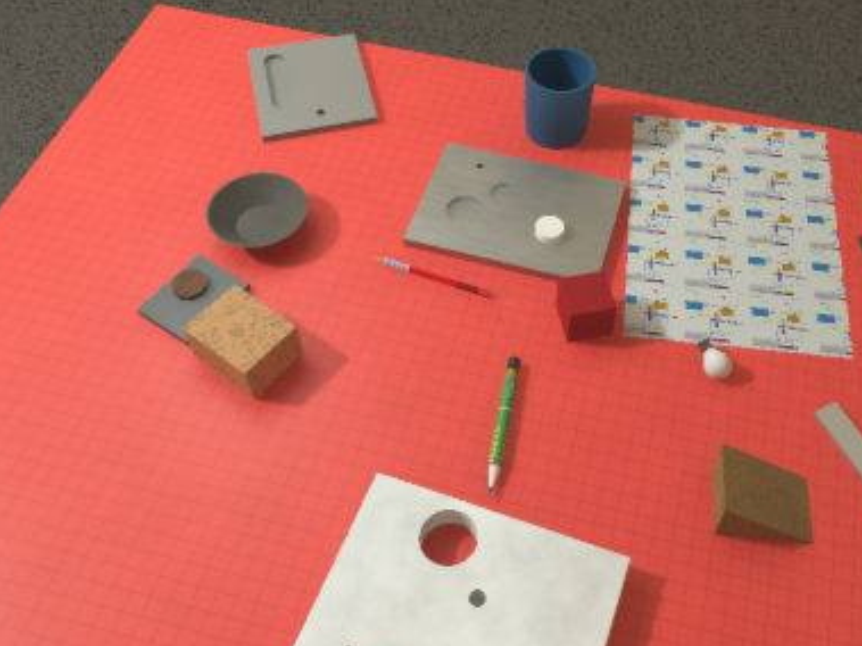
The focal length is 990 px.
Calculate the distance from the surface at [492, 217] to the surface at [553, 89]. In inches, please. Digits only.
7.3
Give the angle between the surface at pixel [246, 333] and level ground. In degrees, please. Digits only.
0
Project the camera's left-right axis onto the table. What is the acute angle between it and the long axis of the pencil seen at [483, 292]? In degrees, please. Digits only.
24
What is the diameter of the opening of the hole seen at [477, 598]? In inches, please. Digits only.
0.5
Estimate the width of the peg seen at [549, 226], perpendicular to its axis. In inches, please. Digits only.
1.1
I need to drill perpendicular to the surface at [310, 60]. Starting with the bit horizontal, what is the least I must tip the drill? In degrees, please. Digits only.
90
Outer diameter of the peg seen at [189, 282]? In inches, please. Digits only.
1.3
